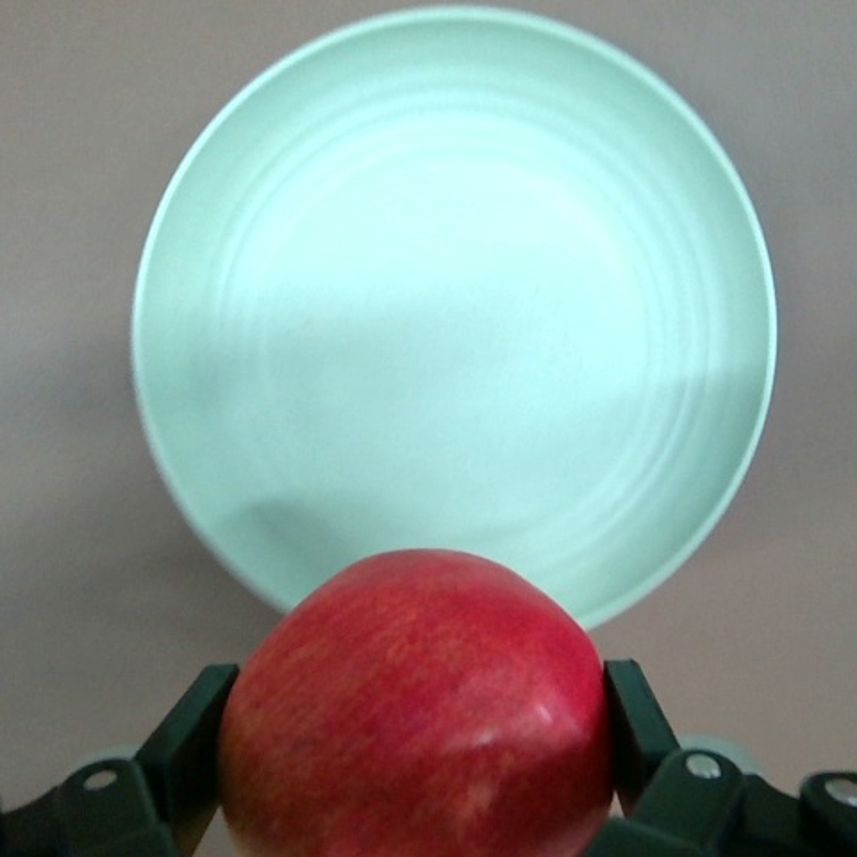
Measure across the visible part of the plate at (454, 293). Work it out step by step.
Real size ≈ 22.2 cm
Edges: (136, 295), (773, 329)
Size in pixels = sqrt((773 - 136)^2 + (329 - 295)^2) = 638 px
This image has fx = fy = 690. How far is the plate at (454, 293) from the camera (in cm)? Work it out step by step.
Depth = focal length * real size / size in pixels = 690 * 22.2 / 638 = 24.0 cm
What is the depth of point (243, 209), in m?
0.239
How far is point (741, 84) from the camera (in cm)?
25.1
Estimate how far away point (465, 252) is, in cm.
25.3
